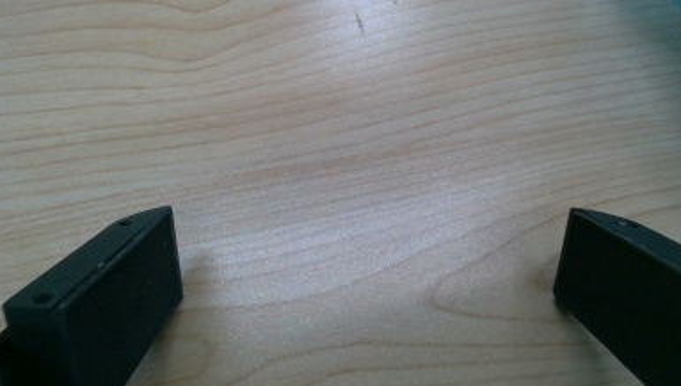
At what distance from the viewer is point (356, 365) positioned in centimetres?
9.3

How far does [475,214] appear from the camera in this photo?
0.11 m

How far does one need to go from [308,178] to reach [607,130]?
0.09m

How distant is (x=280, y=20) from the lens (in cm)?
14.5

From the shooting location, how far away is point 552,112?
4.43 inches

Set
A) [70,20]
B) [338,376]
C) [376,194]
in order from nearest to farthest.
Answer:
1. [338,376]
2. [376,194]
3. [70,20]

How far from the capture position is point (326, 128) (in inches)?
4.90

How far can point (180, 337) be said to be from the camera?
9.6 centimetres

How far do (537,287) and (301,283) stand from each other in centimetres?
6.2

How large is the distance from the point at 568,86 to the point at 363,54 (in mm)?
67

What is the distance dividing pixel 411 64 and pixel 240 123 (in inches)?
2.46

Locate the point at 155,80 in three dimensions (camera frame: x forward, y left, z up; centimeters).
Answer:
(13.1, 6.3, 3.8)

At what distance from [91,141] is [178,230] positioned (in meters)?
0.04

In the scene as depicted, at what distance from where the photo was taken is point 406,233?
11.0 cm

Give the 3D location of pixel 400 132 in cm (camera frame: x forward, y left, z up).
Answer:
(12.4, -1.9, 1.9)

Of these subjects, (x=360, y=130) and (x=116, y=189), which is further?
(x=360, y=130)

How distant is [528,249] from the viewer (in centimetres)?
10.8

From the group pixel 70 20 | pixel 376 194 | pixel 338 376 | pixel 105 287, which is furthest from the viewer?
pixel 70 20

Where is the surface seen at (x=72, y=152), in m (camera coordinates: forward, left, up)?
(0.105, 0.075, 0.011)

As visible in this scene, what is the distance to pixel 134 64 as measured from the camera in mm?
135

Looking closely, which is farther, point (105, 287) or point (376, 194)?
point (376, 194)

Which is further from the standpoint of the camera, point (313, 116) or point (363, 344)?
point (313, 116)

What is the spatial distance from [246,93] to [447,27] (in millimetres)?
78
